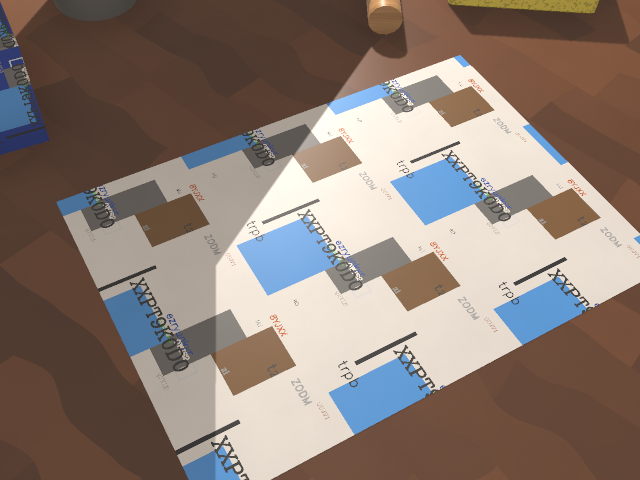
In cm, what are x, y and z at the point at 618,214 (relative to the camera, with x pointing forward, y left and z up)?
(47.7, -18.2, 1.6)

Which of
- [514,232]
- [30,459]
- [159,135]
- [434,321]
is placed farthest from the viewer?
[159,135]

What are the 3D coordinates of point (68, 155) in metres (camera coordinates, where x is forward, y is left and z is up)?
(0.486, 0.157, 0.053)

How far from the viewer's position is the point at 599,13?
1.965 ft

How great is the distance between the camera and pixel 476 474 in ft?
1.23

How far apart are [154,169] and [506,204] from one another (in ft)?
0.71

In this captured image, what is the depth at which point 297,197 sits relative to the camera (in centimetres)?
47.4

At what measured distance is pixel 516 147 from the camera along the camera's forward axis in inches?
19.98

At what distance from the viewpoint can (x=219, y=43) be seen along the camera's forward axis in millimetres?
558

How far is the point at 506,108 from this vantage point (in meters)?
0.53

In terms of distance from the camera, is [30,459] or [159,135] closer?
[30,459]

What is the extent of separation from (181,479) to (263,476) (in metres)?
0.04

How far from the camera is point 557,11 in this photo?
0.60 metres

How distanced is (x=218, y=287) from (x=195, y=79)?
0.17 meters

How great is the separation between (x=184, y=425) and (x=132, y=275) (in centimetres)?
9.6

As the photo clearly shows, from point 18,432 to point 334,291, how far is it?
0.18 meters

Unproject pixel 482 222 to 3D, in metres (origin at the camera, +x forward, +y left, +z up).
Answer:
(0.468, -0.097, 0.010)

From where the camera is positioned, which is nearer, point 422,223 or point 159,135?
point 422,223

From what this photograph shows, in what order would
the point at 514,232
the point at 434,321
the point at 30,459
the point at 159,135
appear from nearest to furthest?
the point at 30,459 < the point at 434,321 < the point at 514,232 < the point at 159,135

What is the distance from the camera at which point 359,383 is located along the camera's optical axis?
1.313 feet

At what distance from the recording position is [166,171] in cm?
48.2

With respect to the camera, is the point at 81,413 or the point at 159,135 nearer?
the point at 81,413

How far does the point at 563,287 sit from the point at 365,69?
8.25 inches
